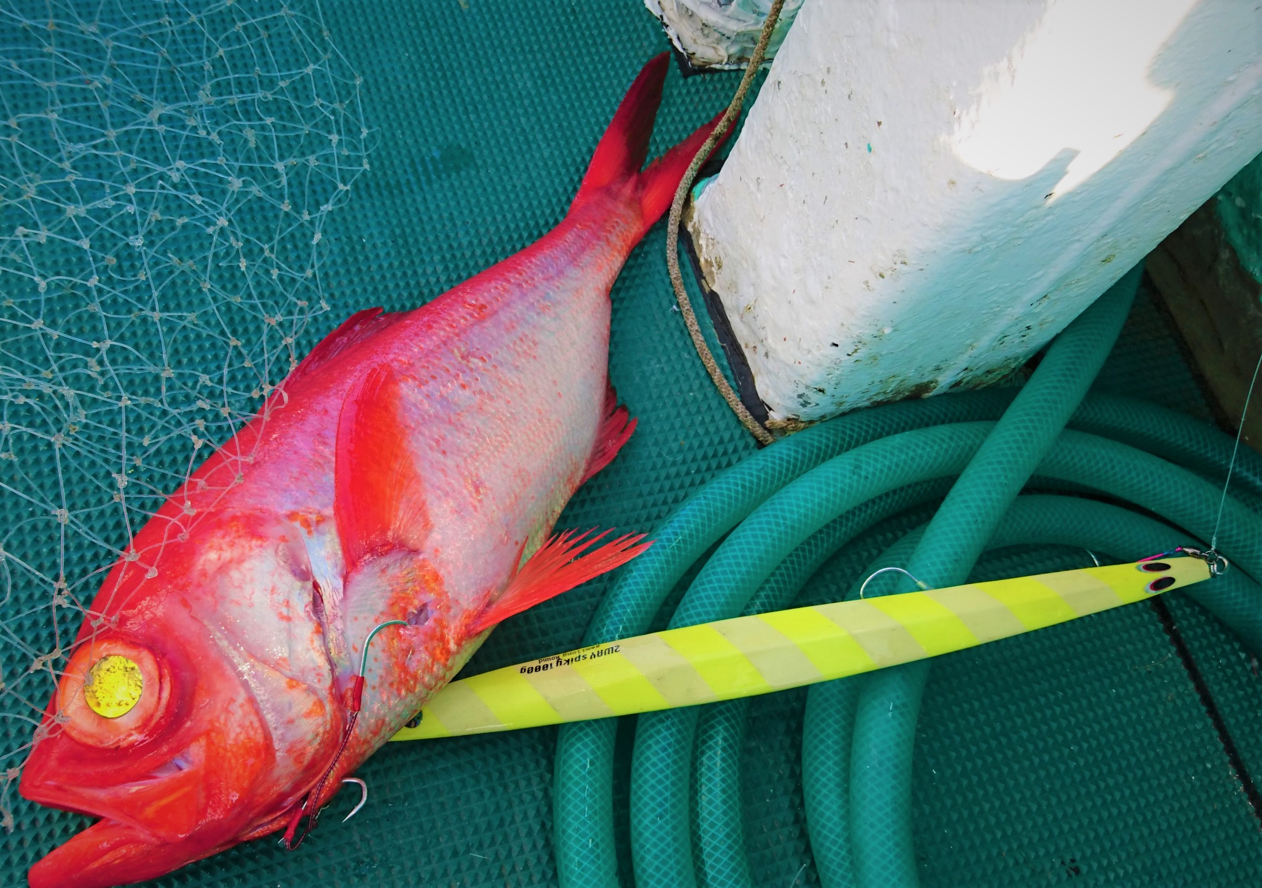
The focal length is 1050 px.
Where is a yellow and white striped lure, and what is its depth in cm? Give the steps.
Pixel: (782, 646)
Edge pixels: (398, 734), (1205, 570)
Apparent size = √((1205 - 398)² + (734 - 570)²) = 823 px
Actual size ≈ 33.5 cm
Distance = focal length · actual size / apparent size = 1050 · 33.5 / 823 = 42.7 cm
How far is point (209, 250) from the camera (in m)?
0.496
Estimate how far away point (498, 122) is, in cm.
55.1
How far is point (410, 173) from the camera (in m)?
0.536
